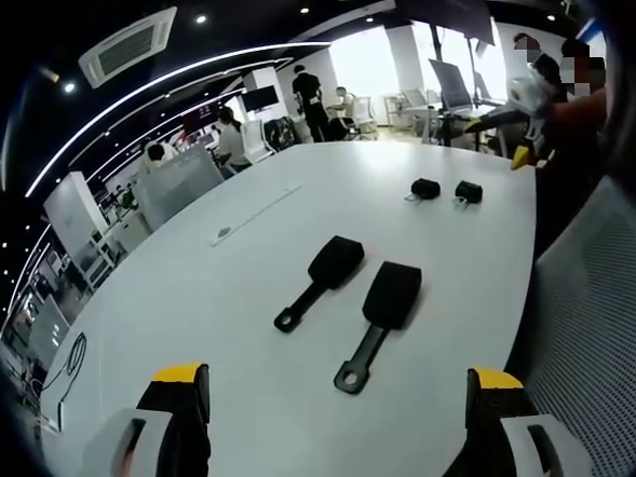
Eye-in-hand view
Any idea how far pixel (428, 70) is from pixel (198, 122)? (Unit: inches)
My estimate is 178.2 in.
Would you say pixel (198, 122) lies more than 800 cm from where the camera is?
no
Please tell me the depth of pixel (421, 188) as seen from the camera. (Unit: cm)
Depth: 40.7 cm.
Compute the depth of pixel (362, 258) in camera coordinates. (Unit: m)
I'd say 0.326 m.
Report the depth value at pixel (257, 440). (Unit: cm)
Approximately 16.3 cm.
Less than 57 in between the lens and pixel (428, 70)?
no
